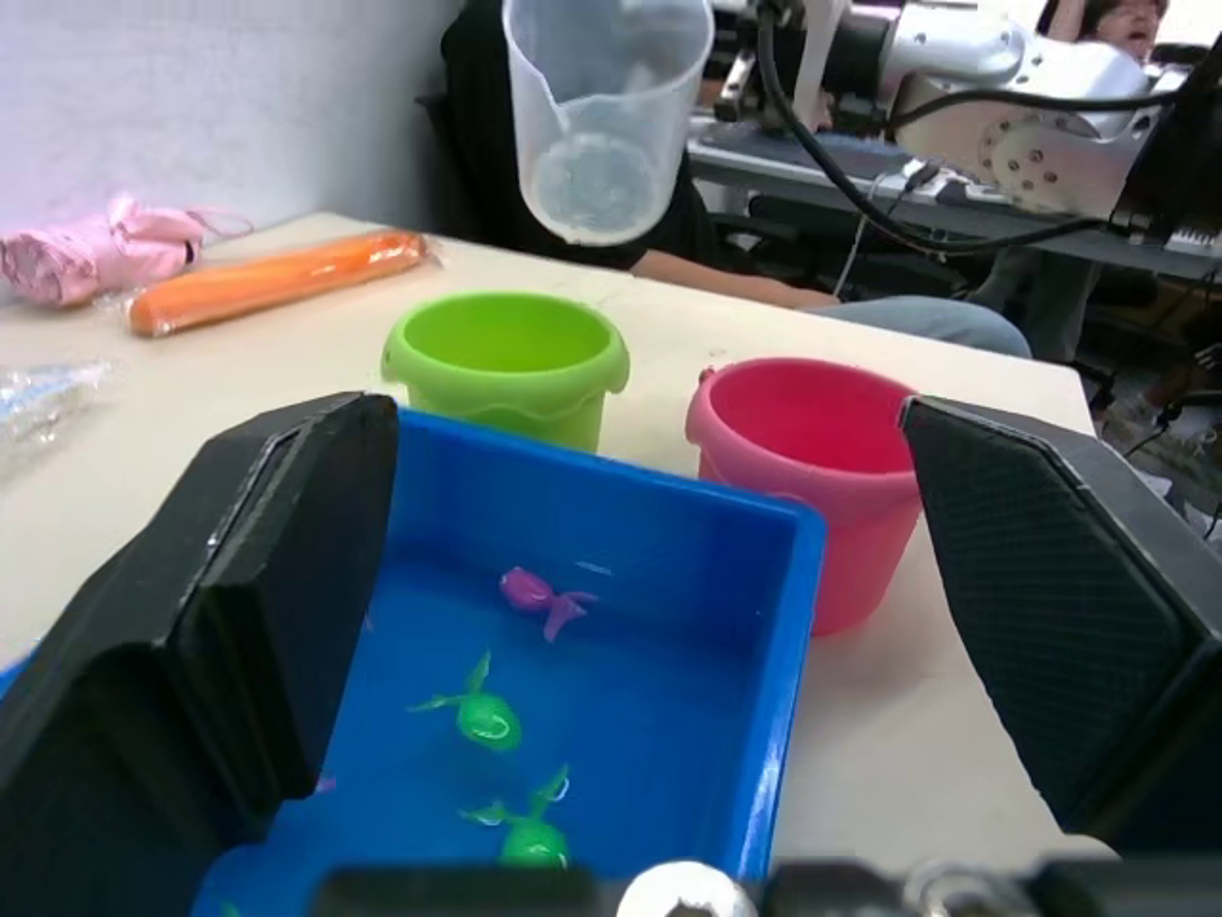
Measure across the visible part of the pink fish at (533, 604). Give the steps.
True size ≈ 3.3 cm
Edges: (500, 592), (572, 619)
Apparent size = √((572 - 500)² + (619 - 592)²) = 77 px
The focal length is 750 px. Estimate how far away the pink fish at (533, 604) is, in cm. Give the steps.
Depth = focal length × true size / apparent size = 750 × 3.3 / 77 = 32.1 cm
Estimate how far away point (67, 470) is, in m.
0.407
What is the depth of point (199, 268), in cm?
70.2
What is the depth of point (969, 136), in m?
0.344
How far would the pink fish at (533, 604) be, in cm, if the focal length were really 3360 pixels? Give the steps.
Depth = focal length × true size / apparent size = 3360 × 3.3 / 77 = 144.0 cm
